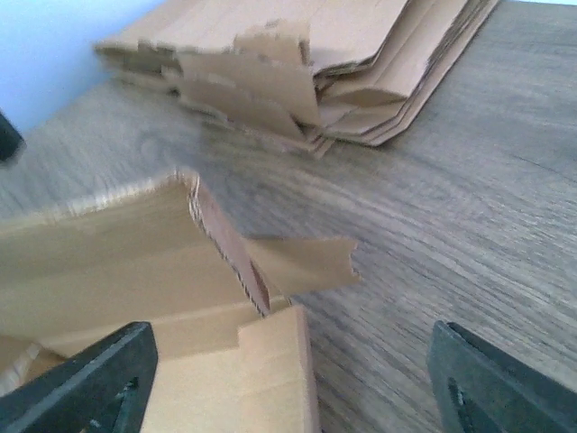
the surface at x=426, y=125 distance from lens = 13.5 in.
the surface at x=36, y=28 distance from lens = 21.5 in.
the surface at x=479, y=68 distance from lens = 14.9 in.
the surface at x=323, y=363 distance from lens = 9.2 in.
the surface at x=543, y=336 distance from lens = 8.4 in.
